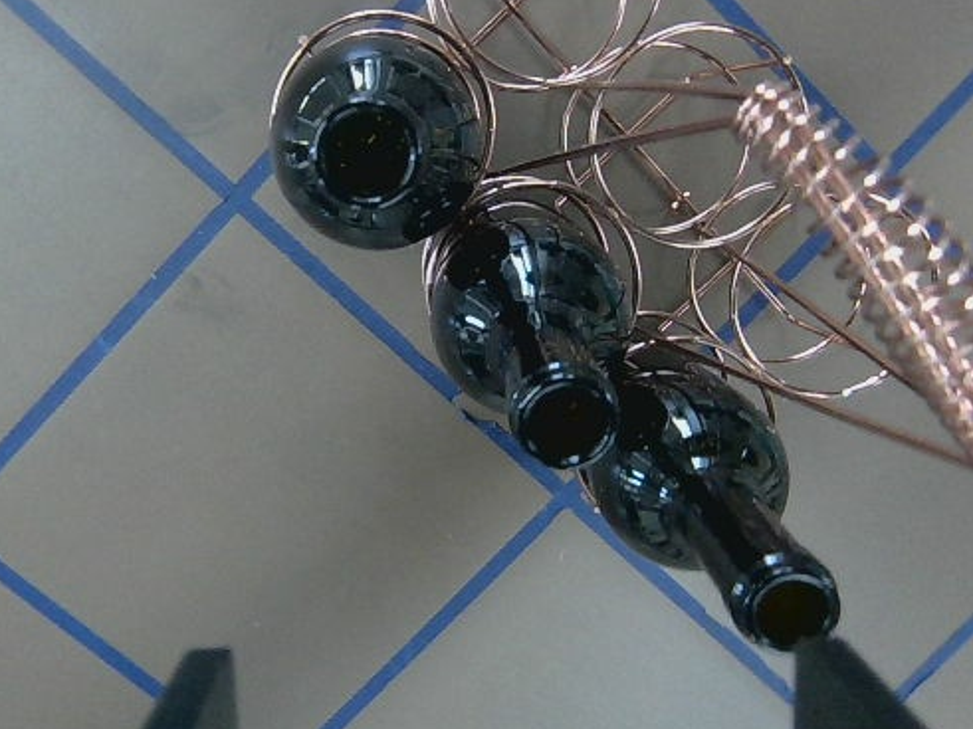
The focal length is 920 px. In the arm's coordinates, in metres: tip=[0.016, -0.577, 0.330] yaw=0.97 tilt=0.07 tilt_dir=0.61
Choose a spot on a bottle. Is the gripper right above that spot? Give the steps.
Bottle: at (688, 486)
Going straight down, the gripper lands at: (421, 352)
Gap right in the image ≈ 0.081 m
Gap up in the image ≈ -0.017 m
Image right, in the arm's axes = (cos(yaw), sin(yaw)) = (cos(0.97), sin(0.97)) = (0.565, 0.825)
Image up, in the arm's axes = (-sin(yaw), cos(yaw)) = (-0.825, 0.565)
Move = gap right × image right + gap up × image up = 0.081 × (0.565, 0.825) + (-0.017) × (-0.825, 0.565) = (0.060, 0.057) m
New position = tip + move = (0.016, -0.577) + (0.060, 0.057) = (0.076, -0.520) m
Length of the move = √(0.060² + 0.057²) = 0.083 m
Lined up (within 0.02 m)? 0.083 ≥ 0.02, so no
